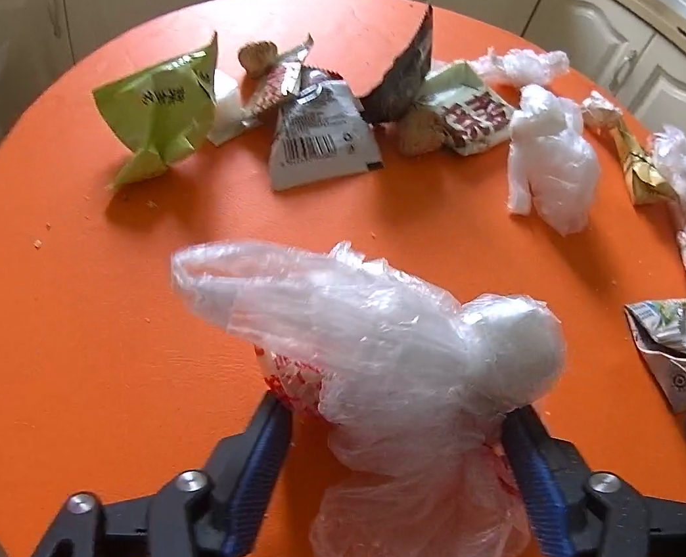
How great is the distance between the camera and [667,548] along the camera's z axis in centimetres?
5.5

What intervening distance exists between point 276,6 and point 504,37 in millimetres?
265

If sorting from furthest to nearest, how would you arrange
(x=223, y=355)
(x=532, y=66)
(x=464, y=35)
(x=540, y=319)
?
(x=464, y=35), (x=532, y=66), (x=223, y=355), (x=540, y=319)

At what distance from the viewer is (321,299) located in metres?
0.105

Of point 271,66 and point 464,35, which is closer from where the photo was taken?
point 271,66

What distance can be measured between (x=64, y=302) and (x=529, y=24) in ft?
5.257

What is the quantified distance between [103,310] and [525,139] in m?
0.238

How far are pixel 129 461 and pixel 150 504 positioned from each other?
71mm

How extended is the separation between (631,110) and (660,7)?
0.879 metres

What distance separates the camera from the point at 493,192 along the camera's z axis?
0.779ft

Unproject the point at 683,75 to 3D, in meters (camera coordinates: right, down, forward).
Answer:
(0.856, -0.547, 0.706)

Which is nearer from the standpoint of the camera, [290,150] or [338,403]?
[338,403]

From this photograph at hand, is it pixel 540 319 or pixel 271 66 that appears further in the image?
pixel 271 66

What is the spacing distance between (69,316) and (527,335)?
0.183 metres

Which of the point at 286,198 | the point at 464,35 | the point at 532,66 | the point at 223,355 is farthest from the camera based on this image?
the point at 464,35

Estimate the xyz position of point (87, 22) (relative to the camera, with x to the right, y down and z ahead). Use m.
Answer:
(-0.663, -0.638, 0.745)

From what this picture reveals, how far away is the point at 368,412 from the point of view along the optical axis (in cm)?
10.8

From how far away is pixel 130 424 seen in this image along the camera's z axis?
0.139 m

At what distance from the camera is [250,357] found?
163 millimetres

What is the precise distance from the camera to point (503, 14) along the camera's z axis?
1129 mm

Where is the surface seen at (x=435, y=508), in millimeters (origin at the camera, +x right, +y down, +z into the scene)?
(28, 74, 117)

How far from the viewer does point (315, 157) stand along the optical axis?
0.708 feet

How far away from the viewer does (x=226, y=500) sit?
7.9 cm
